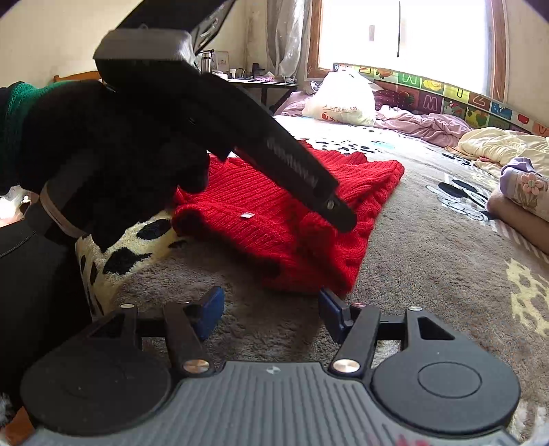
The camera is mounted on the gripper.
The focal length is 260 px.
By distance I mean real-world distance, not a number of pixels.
Estimate the distance that separates pixel 115,248 and pixel 358,130.
Answer:
about 1057 millimetres
What's the camera depth reading for pixel 162,353?
Answer:
about 124 millimetres
Next: pixel 374,155 or pixel 327,253, which is closer to the camera?
Answer:
pixel 327,253
Between pixel 441,276 and pixel 162,353, how far is it?
Answer:
about 223 millimetres
distance pixel 327,253 and pixel 279,336
Answer:
about 65 millimetres
Where along the depth axis is pixel 358,130, counting from the camera?
Answer:
about 1006 millimetres
At what distance from the camera does pixel 279,336 appear?
Answer:
about 147 millimetres
Pixel 441,276 — depth?
Answer:
about 187 millimetres
